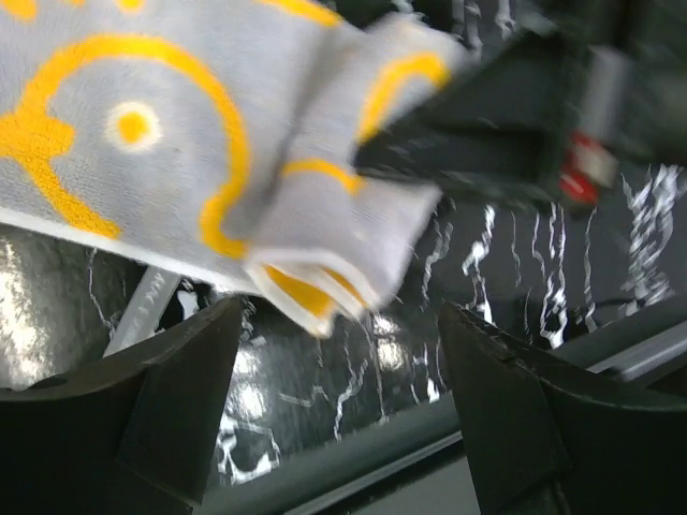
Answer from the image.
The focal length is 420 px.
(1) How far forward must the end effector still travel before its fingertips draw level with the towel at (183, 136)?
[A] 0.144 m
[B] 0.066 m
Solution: [B] 0.066 m
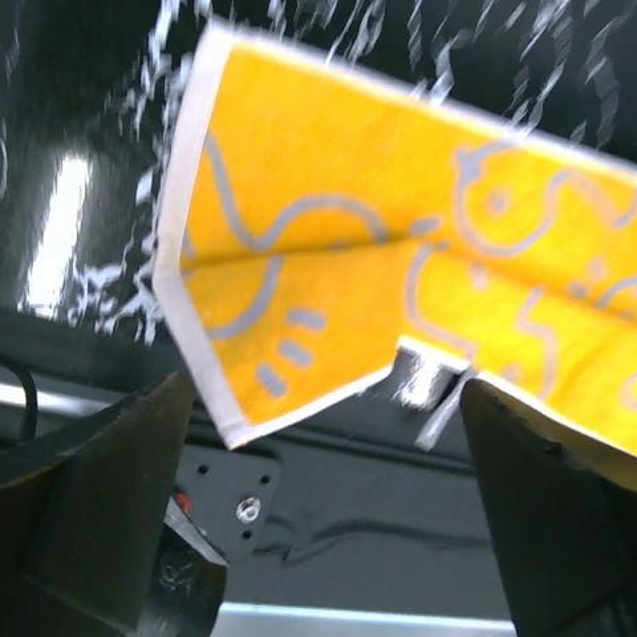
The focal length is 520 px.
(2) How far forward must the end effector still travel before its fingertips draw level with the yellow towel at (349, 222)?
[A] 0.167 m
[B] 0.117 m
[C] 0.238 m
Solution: [A] 0.167 m
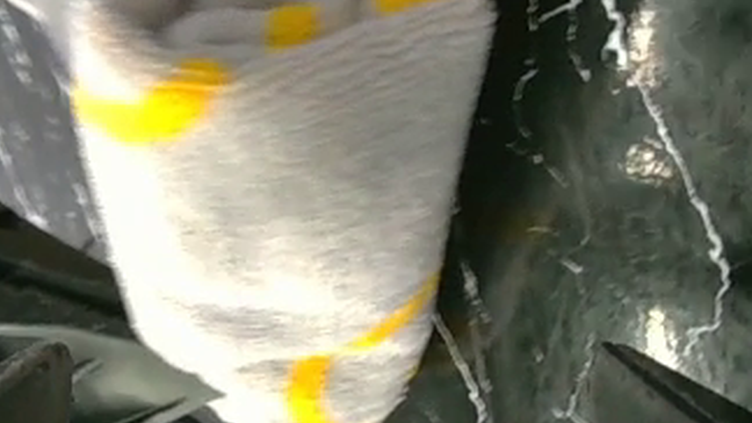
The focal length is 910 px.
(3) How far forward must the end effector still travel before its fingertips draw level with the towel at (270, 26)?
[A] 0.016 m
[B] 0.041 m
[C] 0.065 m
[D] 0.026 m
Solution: [B] 0.041 m
